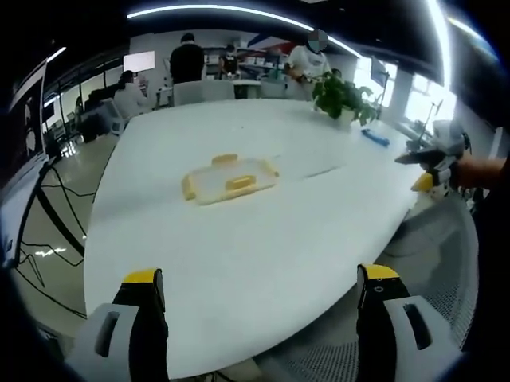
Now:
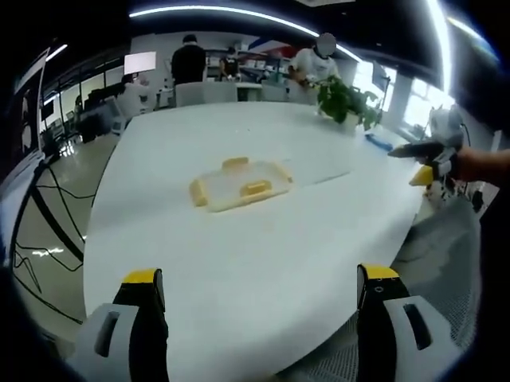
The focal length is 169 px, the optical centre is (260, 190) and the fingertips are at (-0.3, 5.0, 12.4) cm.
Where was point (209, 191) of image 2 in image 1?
[198, 186]
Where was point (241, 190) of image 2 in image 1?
[227, 185]
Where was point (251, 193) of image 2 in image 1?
[236, 188]
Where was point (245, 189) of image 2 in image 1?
[230, 183]
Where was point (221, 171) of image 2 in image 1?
[211, 167]
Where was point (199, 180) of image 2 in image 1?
[190, 175]
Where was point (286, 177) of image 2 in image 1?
[272, 172]
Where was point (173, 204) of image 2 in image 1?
[167, 199]
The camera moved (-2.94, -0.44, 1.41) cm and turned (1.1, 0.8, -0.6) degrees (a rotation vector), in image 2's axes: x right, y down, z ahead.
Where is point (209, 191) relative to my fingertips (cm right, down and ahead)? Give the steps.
In image 1: (198, 186)
Lens distortion: too large to triangulate
Depth by eye ≈ 31.1 cm
Right of the camera = (x - centre x) * depth / focal length = (209 - 260) * 31.1 / 169 = -9.4 cm
Down from the camera = (y - centre y) * depth / focal length = (191 - 190) * 31.1 / 169 = 0.2 cm
Offset = (right, down, depth) - fingertips = (-9.4, 0.2, 31.1) - (-0.3, 5.0, 12.4) = (-9.1, -4.8, 18.7) cm
Between the fingers? no
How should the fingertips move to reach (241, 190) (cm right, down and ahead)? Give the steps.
In image 1: (227, 185)
Lens distortion: small
With the camera's turn undone = (227, 185) rotated by (-1.1, -0.8, 0.6) degrees = (225, 188)
Disparity in x = 225 - 241 = -16 px
Pixels from centre = 225 - 260 = -35 px
Depth = (focal length * move right - pixels from centre * move ahead) / disparity = (169 * (-2.94) - (-35) * 1.41) / (-16) = (-496.86 - (-49.35)) / (-16) = -447.51 / (-16) = 28.0 cm
Right of the camera = (x - centre x) * depth / focal length = (241 - 260) * 28.0 / 169 = -3.1 cm
Down from the camera = (y - centre y) * depth / focal length = (190 - 190) * 28.0 / 169 = 0.0 cm
Offset = (right, down, depth) - fingertips = (-3.1, 0.0, 28.0) - (-0.3, 5.0, 12.4) = (-2.8, -5.0, 15.6) cm
Between the fingers? no
